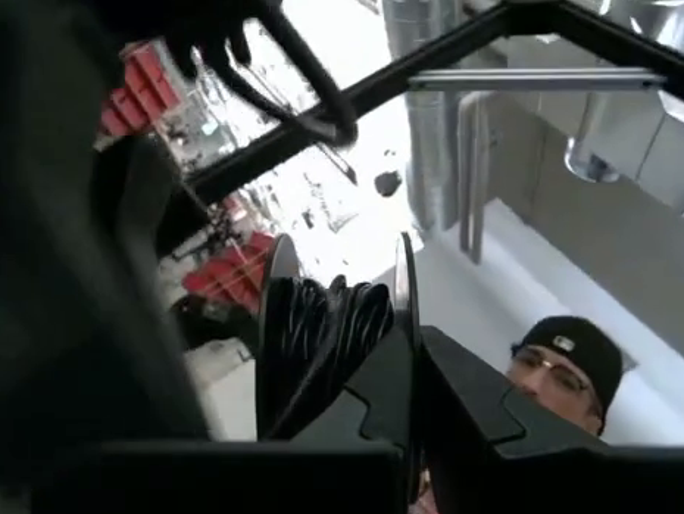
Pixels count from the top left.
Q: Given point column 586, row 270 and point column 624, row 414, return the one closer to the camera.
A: point column 624, row 414
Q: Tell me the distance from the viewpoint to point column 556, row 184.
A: 3.2 m
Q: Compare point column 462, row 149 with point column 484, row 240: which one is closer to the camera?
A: point column 462, row 149
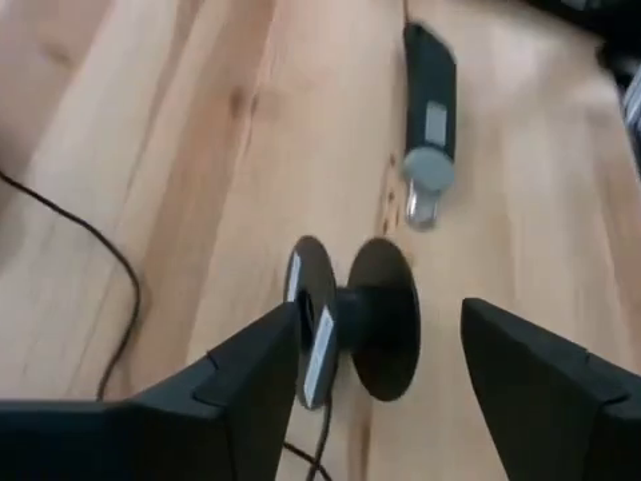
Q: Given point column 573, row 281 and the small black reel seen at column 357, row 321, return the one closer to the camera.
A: the small black reel seen at column 357, row 321
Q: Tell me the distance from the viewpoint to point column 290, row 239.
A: 0.2 m
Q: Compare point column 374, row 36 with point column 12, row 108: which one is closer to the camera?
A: point column 12, row 108
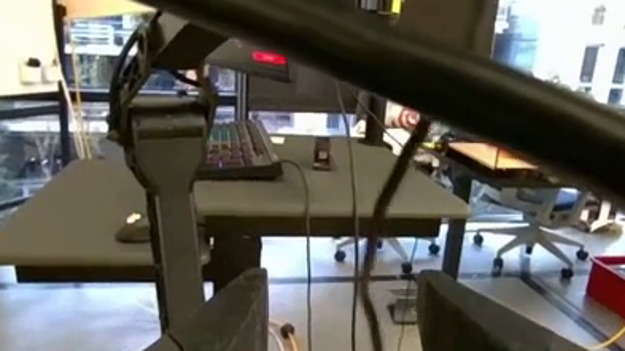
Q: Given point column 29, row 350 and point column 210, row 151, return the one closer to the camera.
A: point column 210, row 151
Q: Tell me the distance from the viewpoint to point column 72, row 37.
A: 2.8 m
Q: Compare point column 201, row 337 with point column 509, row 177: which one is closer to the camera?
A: point column 201, row 337
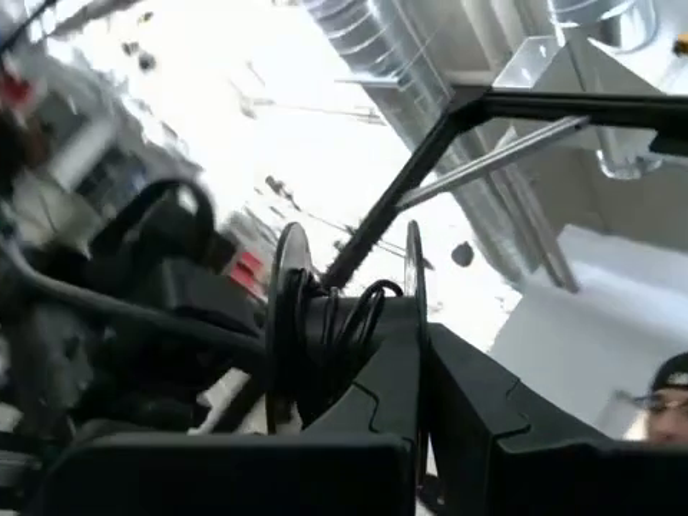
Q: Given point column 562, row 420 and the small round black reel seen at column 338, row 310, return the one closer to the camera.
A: point column 562, row 420
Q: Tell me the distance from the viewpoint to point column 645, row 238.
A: 3.1 m
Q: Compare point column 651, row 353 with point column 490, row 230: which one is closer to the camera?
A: point column 651, row 353
